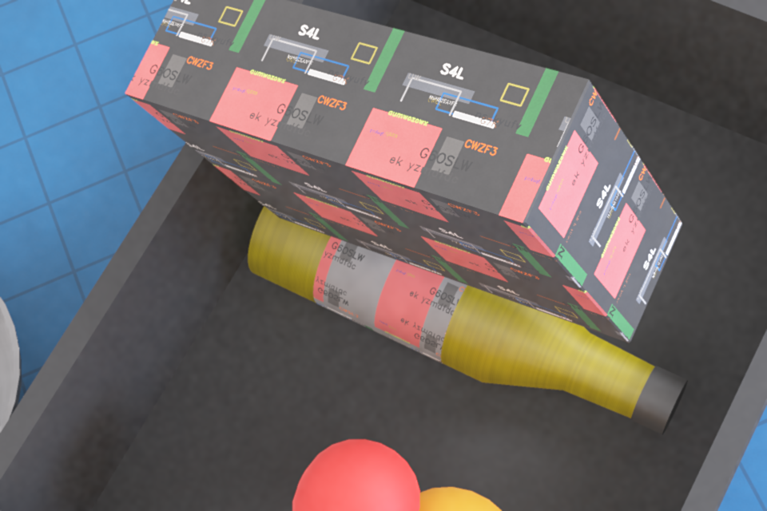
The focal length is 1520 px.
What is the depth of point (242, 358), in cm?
82.4
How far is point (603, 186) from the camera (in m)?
0.610
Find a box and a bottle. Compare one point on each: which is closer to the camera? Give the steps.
Box: pixel (418, 152), depth ≈ 59.2 cm
Bottle: pixel (461, 322), depth ≈ 75.9 cm
Comparison: 59.2 < 75.9
Closer to the camera: box
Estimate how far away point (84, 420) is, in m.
0.743
